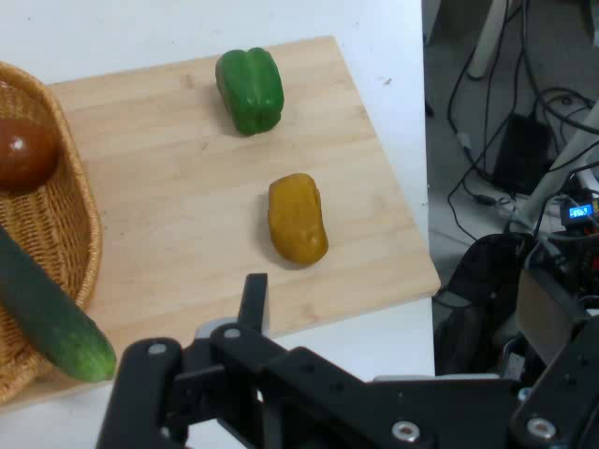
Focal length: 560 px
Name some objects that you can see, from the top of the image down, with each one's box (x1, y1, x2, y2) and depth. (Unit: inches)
- wooden cutting board: [51, 37, 439, 354], 23.2 in
- green bell pepper: [215, 48, 284, 136], 23.3 in
- wicker basket: [0, 63, 101, 403], 21.9 in
- black power adapter: [493, 113, 552, 195], 53.4 in
- yellow potato: [269, 173, 329, 265], 20.5 in
- green cucumber: [0, 226, 116, 382], 16.5 in

